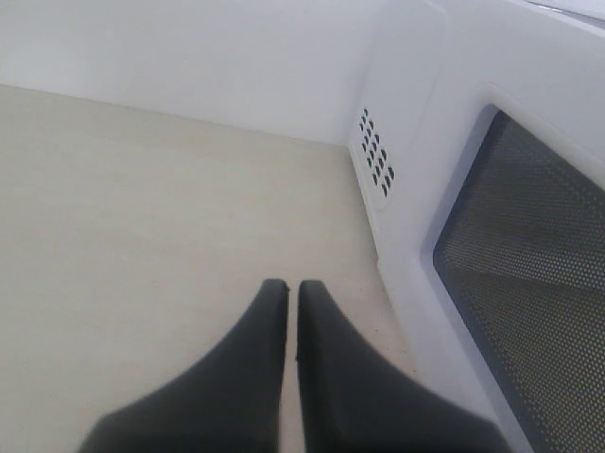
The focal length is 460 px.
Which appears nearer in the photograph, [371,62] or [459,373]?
[459,373]

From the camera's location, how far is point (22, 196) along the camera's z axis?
17.27 inches

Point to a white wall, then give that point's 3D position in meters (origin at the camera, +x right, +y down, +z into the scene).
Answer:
(190, 57), at (-0.141, -0.190, 0.597)

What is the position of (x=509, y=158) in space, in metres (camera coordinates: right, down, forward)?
(0.124, -0.028, 0.278)

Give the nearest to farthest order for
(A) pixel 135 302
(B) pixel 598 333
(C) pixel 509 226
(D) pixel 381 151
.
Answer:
1. (B) pixel 598 333
2. (C) pixel 509 226
3. (A) pixel 135 302
4. (D) pixel 381 151

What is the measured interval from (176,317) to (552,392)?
250 mm

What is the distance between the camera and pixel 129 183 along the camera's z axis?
19.35 inches

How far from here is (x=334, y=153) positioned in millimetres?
657

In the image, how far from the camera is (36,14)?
56.7cm

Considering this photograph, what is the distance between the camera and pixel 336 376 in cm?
7.2

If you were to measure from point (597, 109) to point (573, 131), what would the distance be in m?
0.015

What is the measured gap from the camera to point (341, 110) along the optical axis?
63.8 cm

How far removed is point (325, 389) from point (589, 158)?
19.1 cm

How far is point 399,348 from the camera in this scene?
374 mm

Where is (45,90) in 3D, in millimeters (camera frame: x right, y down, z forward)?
(-338, -153, 623)

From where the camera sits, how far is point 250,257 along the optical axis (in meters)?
0.430

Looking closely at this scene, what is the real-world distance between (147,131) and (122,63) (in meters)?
0.094

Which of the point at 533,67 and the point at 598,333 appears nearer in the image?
the point at 598,333
